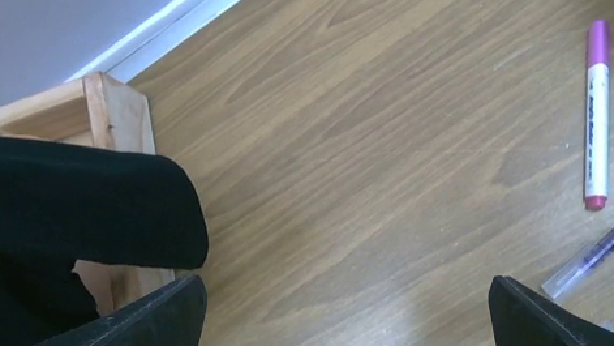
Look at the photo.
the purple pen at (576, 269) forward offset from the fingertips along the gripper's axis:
10.0 centimeters
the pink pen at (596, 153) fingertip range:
24.0 centimeters
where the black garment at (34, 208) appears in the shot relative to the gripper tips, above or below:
above
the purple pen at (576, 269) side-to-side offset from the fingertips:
right by 13.7 centimeters
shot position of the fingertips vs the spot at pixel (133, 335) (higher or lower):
higher
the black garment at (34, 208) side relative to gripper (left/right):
left
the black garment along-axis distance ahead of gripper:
4.6 centimeters
